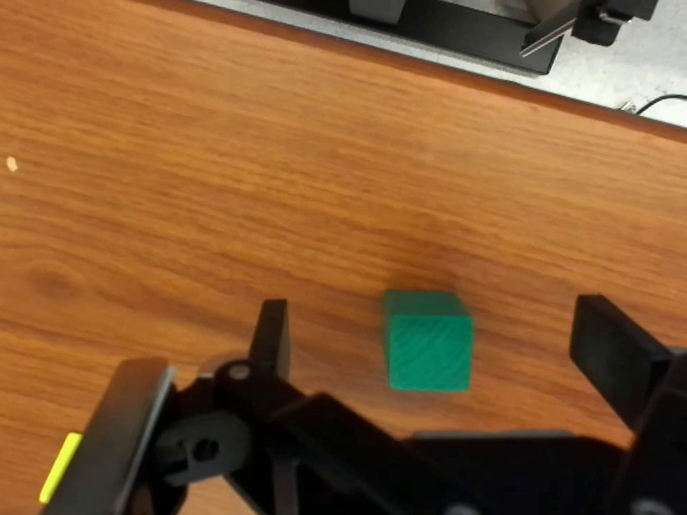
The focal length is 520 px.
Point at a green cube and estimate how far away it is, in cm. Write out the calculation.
Position in the image: (428, 317)
Edges: (427, 291), (427, 390)
Apparent size = 390 − 291 = 99 px
Actual size ≈ 3.9 cm
Distance = focal length × actual size ÷ apparent size = 520 × 3.9 ÷ 99 = 20.5 cm
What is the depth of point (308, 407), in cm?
9.4
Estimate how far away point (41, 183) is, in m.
0.22
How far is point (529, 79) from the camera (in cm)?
89.8
